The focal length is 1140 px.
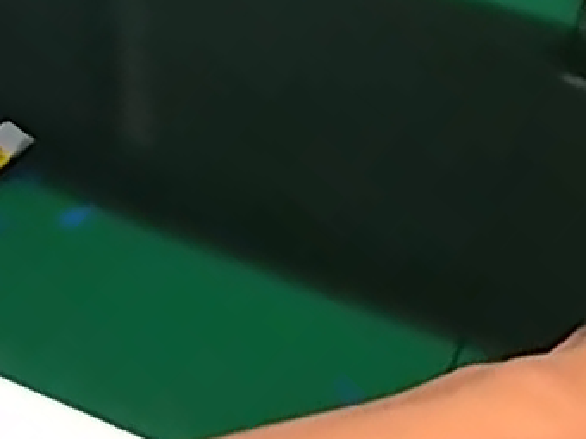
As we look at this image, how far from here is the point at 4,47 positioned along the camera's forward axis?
0.79 metres

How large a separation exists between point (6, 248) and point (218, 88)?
392 mm

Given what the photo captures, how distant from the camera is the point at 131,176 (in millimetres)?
893

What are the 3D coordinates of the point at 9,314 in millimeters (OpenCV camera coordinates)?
(-119, 40, 469)

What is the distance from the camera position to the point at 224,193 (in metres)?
0.91

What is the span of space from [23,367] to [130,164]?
44.9cm

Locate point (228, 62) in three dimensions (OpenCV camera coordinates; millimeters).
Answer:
(-49, -118, 851)

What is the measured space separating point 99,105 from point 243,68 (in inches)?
4.47

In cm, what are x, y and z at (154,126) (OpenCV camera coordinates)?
(-10.9, -7.2, 87.6)

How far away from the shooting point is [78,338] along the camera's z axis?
18.33 inches

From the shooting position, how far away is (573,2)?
61.6 cm

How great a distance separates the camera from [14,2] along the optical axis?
30.26 inches

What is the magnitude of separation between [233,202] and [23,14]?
0.23m

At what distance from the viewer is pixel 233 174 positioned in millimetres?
901

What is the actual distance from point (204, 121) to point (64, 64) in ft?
0.39

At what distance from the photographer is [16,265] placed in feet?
1.60

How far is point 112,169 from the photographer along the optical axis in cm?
88.7
